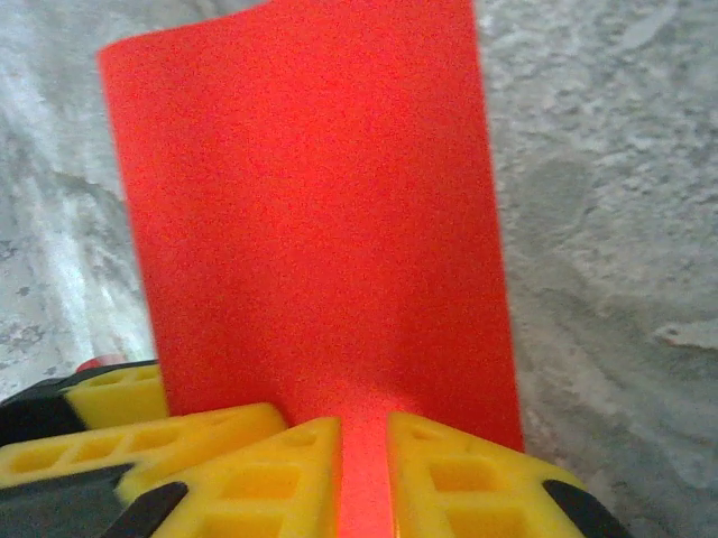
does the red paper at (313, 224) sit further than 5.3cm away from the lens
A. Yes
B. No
A
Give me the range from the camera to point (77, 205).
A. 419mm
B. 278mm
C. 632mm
B
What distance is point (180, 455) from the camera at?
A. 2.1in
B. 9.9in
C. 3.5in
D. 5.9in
C
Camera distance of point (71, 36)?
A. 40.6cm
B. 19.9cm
B
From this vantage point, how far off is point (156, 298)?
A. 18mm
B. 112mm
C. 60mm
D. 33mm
B
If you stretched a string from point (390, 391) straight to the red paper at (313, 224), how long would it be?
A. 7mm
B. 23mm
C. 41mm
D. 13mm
C
